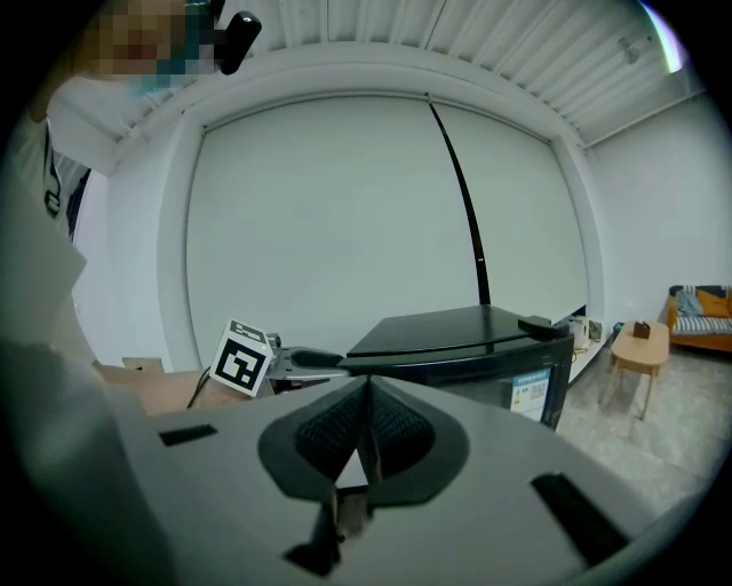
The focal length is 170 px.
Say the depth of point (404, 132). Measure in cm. 89.9 cm
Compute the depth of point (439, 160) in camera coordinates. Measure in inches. 36.6 in
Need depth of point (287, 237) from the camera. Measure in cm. 82.9 cm
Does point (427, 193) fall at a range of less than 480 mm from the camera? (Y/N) N
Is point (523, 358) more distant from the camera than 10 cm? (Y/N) Y
